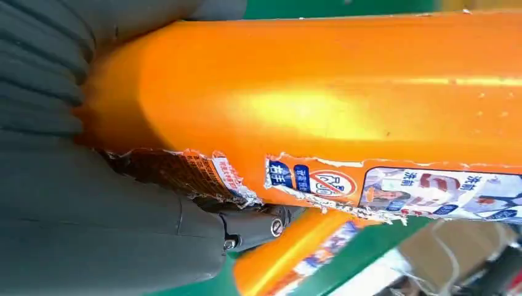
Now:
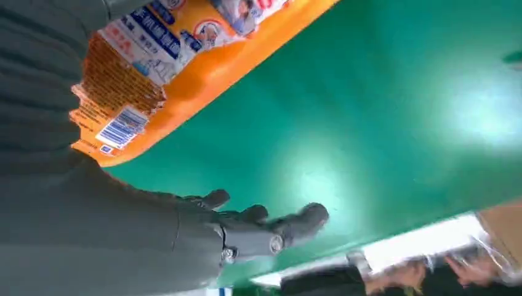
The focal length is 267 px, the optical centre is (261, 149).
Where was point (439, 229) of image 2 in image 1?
[374, 270]
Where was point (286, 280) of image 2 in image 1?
out of view
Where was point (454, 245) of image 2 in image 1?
[390, 282]
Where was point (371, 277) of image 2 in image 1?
out of view
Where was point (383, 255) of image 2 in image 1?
out of view
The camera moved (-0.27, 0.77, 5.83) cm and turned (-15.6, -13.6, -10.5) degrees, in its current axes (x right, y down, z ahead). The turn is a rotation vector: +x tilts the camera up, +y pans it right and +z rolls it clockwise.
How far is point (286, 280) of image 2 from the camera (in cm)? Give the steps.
Same point in image 1: out of view, so can't triangulate
Depth by eye ≈ 80.3 cm
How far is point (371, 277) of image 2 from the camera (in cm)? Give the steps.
Same point in image 1: out of view, so can't triangulate
Depth by eye ≈ 80.0 cm
